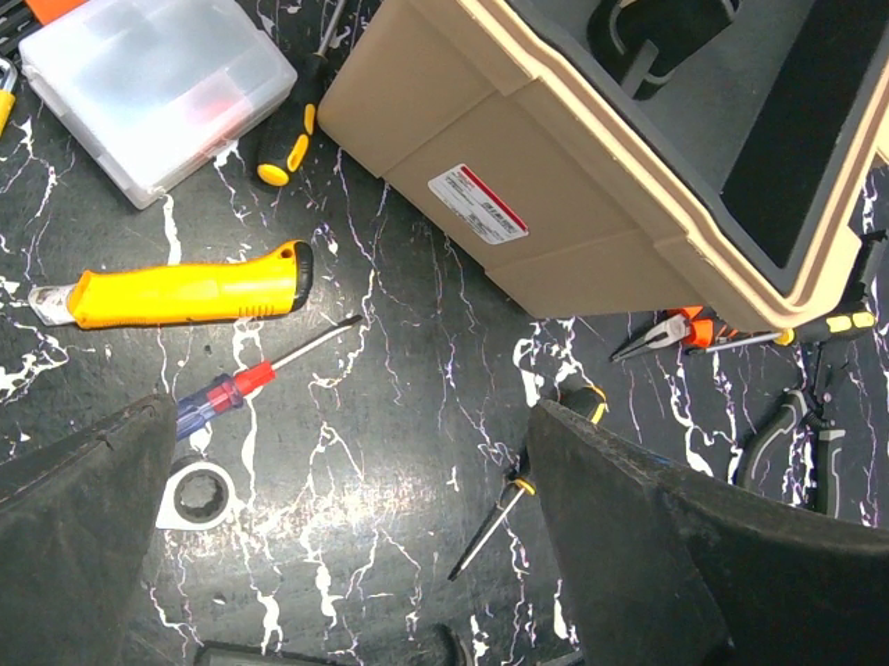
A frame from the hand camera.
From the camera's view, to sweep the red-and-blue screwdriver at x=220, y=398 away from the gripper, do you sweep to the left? yes
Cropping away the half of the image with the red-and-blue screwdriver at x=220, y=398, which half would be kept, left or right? right
